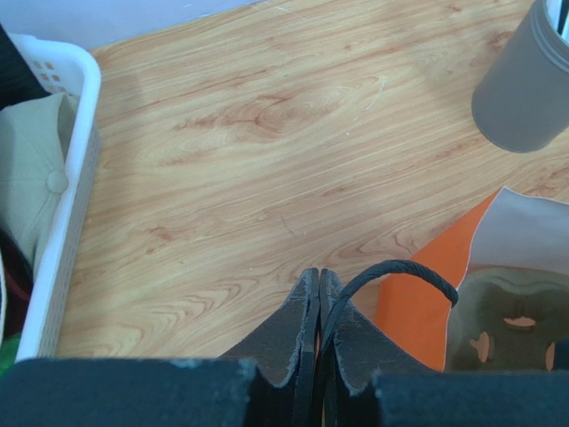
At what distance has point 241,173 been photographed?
1.563ft

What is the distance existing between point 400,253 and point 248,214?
0.162 meters

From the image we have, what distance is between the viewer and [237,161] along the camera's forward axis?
480 mm

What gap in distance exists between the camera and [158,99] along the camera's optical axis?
50.5 centimetres

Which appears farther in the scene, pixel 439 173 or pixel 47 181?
pixel 439 173

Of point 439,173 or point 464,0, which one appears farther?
point 464,0

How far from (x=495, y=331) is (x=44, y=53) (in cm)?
43.5

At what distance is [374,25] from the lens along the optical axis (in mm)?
531

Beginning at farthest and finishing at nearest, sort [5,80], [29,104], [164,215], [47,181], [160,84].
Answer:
[160,84], [164,215], [5,80], [29,104], [47,181]

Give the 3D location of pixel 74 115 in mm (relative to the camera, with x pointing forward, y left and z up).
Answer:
(386, 176, 82)

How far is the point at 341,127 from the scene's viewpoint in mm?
490

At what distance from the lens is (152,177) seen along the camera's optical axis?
18.78 inches

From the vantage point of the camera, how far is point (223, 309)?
433 millimetres

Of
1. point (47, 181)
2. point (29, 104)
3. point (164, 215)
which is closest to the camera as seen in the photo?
point (47, 181)

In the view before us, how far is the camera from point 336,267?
443mm

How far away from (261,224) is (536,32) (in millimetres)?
306

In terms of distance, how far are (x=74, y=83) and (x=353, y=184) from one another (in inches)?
11.12

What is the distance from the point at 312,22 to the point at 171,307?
0.365 meters

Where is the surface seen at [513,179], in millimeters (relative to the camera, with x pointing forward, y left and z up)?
(467, -253, 37)

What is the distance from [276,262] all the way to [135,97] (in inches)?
9.65

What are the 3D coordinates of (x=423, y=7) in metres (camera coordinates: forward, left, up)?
(0.538, -0.173, 0.255)

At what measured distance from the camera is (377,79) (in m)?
0.508

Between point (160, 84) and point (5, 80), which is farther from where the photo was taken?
point (160, 84)
